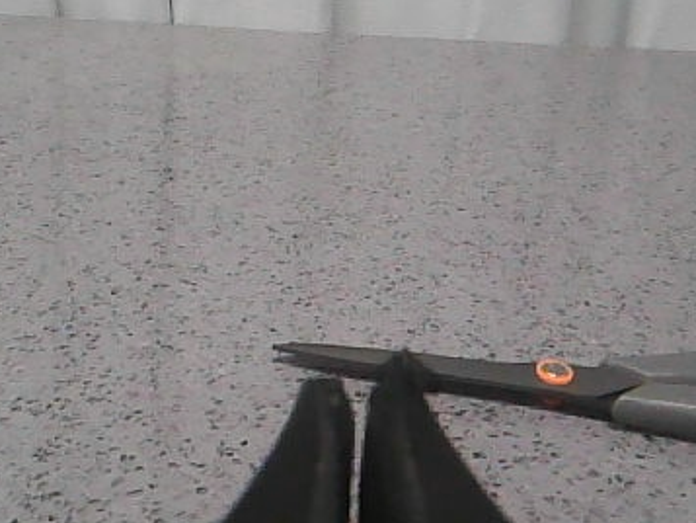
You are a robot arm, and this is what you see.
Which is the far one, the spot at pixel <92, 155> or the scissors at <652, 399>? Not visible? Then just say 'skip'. the spot at pixel <92, 155>
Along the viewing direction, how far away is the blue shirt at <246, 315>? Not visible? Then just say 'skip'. skip
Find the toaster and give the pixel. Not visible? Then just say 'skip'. skip
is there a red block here no
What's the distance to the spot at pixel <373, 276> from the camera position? 34.1 cm
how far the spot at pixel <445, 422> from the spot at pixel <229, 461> 6.1 cm
